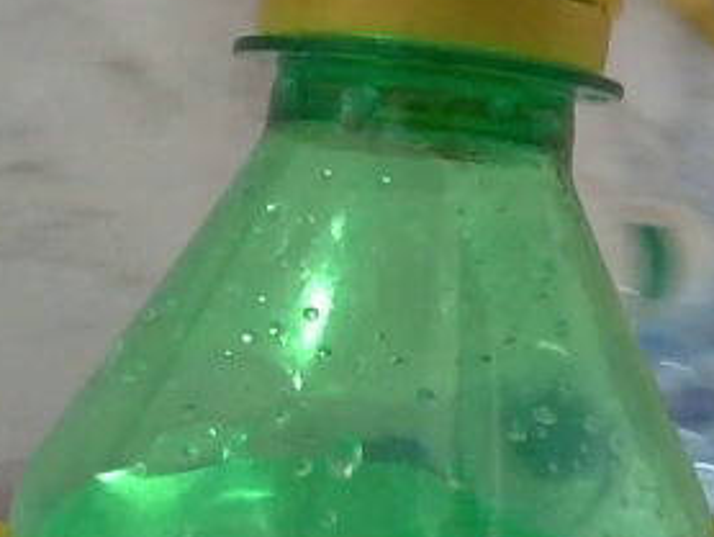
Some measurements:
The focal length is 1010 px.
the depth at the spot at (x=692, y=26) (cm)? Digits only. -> 40.8
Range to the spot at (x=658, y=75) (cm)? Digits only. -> 39.9
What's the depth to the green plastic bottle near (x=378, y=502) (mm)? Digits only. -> 71
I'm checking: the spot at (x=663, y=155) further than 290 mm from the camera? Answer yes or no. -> yes
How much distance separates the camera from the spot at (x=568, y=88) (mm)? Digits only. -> 84
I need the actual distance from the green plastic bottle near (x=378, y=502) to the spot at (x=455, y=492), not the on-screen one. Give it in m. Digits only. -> 0.006
